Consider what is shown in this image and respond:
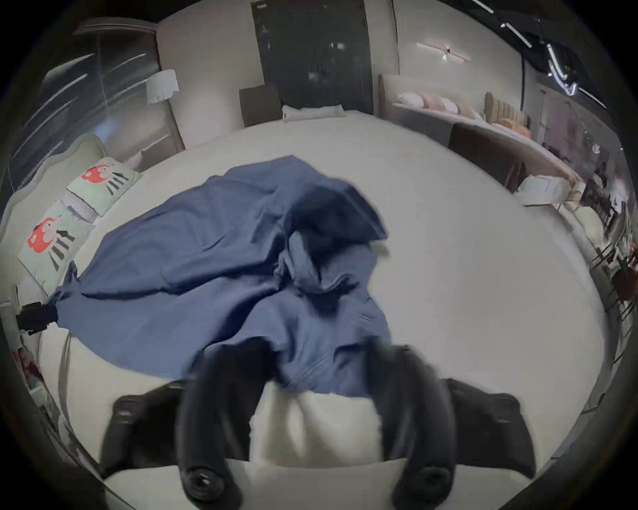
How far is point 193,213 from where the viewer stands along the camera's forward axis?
0.249 m

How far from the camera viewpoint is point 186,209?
0.861 ft

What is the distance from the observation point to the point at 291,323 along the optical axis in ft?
0.421

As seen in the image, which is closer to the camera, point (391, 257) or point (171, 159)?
point (391, 257)

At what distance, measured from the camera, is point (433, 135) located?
1.356 m

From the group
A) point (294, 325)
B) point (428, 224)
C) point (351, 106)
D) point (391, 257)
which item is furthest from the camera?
point (351, 106)

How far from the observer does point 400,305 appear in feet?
0.445

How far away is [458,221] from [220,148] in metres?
0.825

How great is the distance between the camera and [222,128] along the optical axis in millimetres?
1958

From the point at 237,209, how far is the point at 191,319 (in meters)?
0.150

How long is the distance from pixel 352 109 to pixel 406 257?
291.9 cm

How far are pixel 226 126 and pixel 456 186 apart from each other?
9.131 feet

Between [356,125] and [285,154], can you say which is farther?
[356,125]

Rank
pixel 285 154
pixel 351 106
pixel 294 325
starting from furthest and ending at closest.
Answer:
1. pixel 351 106
2. pixel 285 154
3. pixel 294 325

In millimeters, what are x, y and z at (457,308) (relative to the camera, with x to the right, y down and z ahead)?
(115, 43, 125)

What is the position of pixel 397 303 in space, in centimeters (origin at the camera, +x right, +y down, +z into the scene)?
(6.2, 3.7, 13.7)

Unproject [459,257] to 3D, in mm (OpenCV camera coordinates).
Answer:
(145, 1, 161)

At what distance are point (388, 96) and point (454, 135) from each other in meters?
1.384

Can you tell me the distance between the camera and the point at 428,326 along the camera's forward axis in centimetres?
12.1

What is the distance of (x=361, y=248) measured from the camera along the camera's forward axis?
176 mm

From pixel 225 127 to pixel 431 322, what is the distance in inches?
114.13

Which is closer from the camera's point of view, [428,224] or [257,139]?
[428,224]

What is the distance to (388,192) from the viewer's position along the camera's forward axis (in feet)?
0.805
